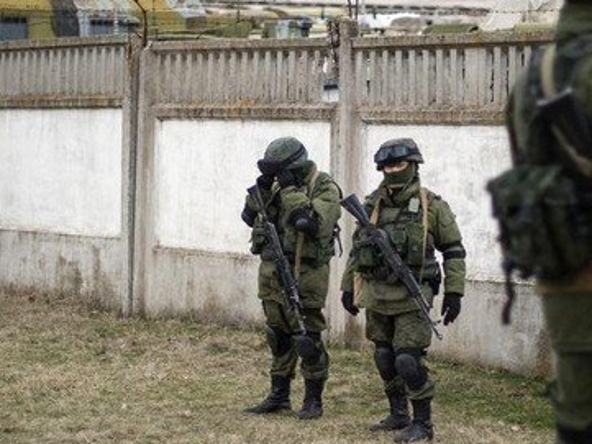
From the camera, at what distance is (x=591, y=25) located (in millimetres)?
5268

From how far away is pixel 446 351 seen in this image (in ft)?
39.2

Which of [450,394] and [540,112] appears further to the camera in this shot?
[450,394]

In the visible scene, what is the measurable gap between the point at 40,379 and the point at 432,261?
3.43 metres

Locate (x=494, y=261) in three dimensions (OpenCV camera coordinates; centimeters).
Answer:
(140, 28, 1154)

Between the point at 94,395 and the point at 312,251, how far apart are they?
1.96 meters

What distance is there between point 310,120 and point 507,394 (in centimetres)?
319

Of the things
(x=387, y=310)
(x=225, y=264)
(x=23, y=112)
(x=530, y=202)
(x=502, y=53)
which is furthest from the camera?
(x=23, y=112)

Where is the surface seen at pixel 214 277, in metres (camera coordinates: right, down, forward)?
(-0.69, 0.47, 13.99)

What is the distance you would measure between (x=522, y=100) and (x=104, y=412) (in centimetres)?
580

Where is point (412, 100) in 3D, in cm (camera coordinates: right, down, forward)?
(87, -91, 1225)

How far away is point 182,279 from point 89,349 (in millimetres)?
1373

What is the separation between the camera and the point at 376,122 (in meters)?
12.5

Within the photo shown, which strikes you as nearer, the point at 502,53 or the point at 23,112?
the point at 502,53

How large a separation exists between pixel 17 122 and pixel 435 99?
5.88 m

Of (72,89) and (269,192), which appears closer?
(269,192)

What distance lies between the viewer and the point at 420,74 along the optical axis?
1219 cm

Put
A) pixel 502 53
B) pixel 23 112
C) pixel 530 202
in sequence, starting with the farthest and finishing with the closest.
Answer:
pixel 23 112
pixel 502 53
pixel 530 202

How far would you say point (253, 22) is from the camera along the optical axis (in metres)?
25.5

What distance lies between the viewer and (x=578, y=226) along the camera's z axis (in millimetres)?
5070

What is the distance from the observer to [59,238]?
15756 millimetres

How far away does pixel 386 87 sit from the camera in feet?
41.0

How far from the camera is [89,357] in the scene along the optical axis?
1284 cm
